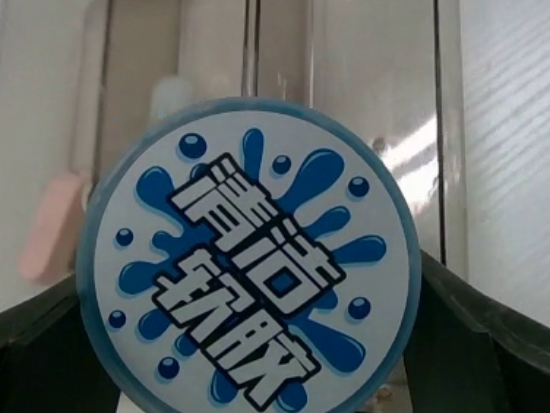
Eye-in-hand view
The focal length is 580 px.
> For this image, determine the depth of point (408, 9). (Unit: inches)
That's 11.0 inches.
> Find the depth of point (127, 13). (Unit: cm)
29.1 centimeters from the camera.
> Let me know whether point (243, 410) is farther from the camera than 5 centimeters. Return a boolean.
true
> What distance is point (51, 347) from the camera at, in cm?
9.9 centimeters.
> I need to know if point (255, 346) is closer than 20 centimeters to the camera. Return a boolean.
true
